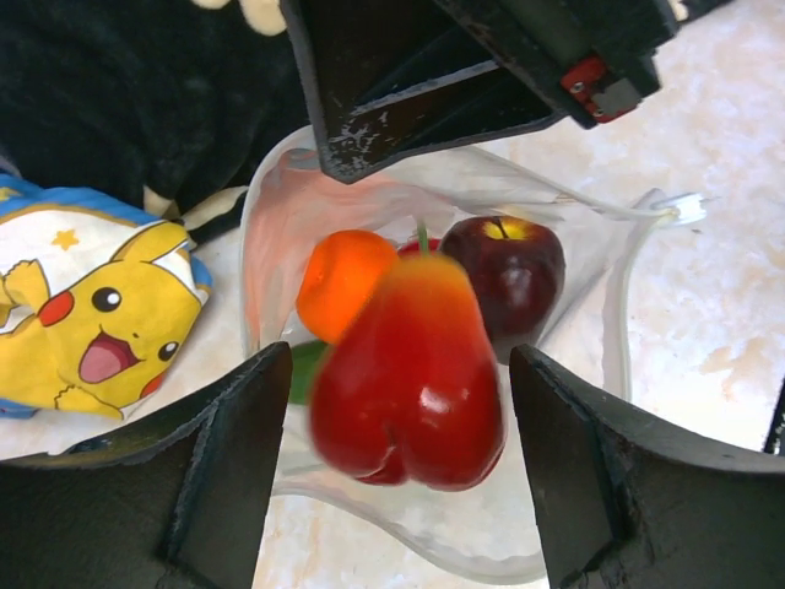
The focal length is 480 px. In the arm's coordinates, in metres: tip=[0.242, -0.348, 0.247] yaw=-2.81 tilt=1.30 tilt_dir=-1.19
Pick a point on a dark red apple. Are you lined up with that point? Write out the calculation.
Dark red apple: at (510, 257)
Spot straight below the gripper: (401, 356)
Error right in the picture ≈ 0.040 m
Error up in the picture ≈ 0.072 m
Picture right, in the arm's axes = (cos(yaw), sin(yaw)) = (cos(-2.81), sin(-2.81)) = (-0.946, -0.326)
Picture up, in the arm's axes = (-sin(yaw), cos(yaw)) = (0.326, -0.946)
Move = error right × picture right + error up × picture up = 0.040 × (-0.946, -0.326) + 0.072 × (0.326, -0.946) = (-0.014, -0.081) m
Goal = tip + move = (0.242, -0.348) + (-0.014, -0.081) = (0.228, -0.429) m
Length of the move = √((-0.014)² + (-0.081)²) = 0.082 m
Lined up (within 0.02 m)? 0.082 ≥ 0.02, so no
